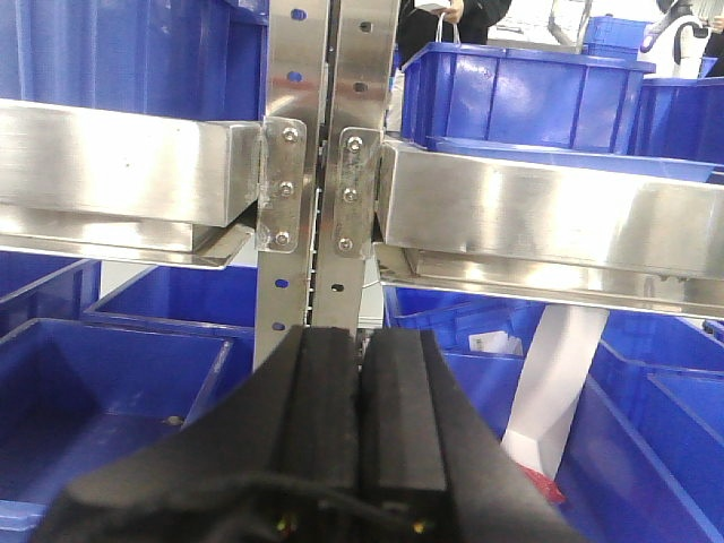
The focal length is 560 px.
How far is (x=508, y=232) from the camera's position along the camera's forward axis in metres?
0.409

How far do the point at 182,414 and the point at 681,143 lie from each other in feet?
3.497

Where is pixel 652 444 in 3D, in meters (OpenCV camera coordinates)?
(0.503, 0.328, 0.933)

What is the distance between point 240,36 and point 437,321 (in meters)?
0.586

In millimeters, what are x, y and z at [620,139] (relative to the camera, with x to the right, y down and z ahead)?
(470, -185, 974)

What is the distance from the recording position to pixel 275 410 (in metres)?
0.085

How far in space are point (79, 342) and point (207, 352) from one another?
0.683ft

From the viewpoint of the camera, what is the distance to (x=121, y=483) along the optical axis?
0.205 ft

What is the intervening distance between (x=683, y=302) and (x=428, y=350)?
41.8 centimetres

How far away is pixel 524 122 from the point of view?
962 millimetres

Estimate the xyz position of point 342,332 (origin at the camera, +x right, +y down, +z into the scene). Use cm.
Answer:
(-0.1, 1.7, 11.3)

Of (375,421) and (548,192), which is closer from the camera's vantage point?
(375,421)

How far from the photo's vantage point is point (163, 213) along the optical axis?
385mm

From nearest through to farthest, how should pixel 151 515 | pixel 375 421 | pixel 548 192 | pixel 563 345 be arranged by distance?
pixel 151 515, pixel 375 421, pixel 548 192, pixel 563 345

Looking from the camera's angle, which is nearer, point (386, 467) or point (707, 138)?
point (386, 467)

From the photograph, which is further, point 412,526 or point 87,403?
point 87,403

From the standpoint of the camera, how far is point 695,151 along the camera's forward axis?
1043 millimetres

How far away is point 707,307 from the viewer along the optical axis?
1.456 ft

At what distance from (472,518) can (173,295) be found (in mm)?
1401

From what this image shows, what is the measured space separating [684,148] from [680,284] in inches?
30.19

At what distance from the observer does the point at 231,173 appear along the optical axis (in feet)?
1.300

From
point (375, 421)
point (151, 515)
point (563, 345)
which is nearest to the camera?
point (151, 515)

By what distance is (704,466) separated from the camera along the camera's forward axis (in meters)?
0.851
